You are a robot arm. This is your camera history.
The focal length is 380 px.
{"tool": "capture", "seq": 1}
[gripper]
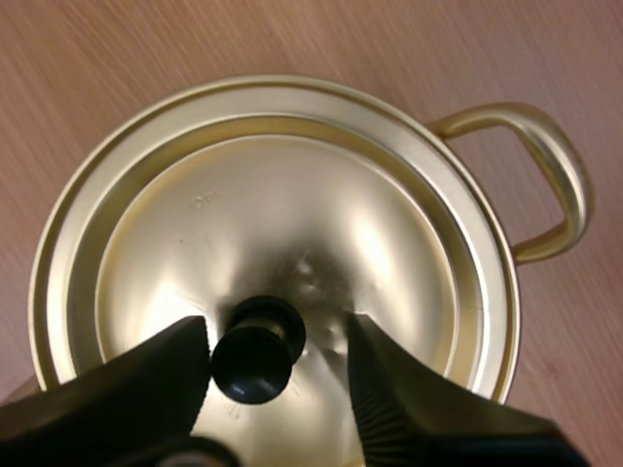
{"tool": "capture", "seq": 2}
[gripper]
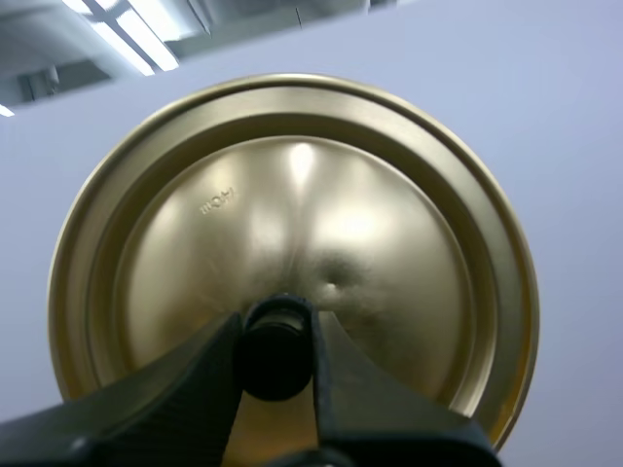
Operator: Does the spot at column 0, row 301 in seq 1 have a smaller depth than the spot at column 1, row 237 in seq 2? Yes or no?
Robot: yes
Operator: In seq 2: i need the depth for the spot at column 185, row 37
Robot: roughly 2535 millimetres
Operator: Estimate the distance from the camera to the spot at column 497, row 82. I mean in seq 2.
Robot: roughly 360 millimetres
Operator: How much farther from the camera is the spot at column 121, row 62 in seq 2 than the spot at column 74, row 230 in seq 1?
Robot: 2464 millimetres
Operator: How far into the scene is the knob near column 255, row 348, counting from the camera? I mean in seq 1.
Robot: roughly 98 millimetres
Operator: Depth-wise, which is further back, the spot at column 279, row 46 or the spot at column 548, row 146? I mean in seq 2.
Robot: the spot at column 279, row 46
